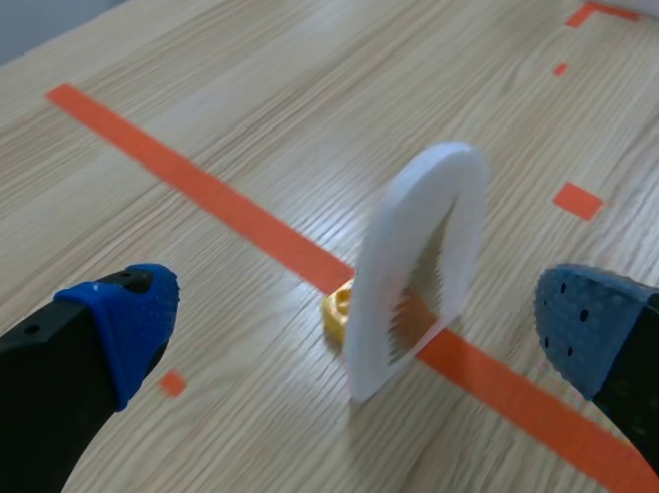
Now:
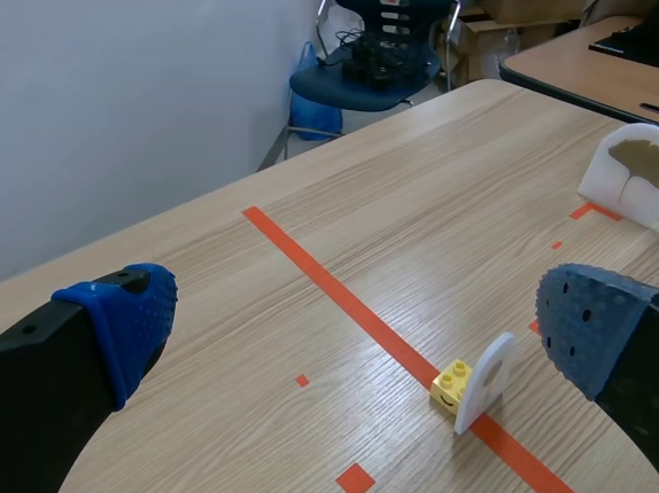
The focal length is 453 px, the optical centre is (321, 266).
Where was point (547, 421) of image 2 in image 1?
hidden
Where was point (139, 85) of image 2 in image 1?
out of view
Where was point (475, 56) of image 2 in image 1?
out of view
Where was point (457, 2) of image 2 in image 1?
out of view
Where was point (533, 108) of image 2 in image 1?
out of view
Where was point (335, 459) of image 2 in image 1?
out of view
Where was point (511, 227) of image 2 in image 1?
[485, 53]
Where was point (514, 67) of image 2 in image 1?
out of view
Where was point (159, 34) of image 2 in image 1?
out of view
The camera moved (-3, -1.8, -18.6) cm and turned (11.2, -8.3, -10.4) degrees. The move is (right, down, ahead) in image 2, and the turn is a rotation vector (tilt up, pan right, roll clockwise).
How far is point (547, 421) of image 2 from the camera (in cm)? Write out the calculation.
Same point in image 1: hidden, so can't triangulate
Depth: about 33.6 cm
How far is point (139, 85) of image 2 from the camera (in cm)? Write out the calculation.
Same point in image 1: out of view, so can't triangulate
Depth: about 100.3 cm
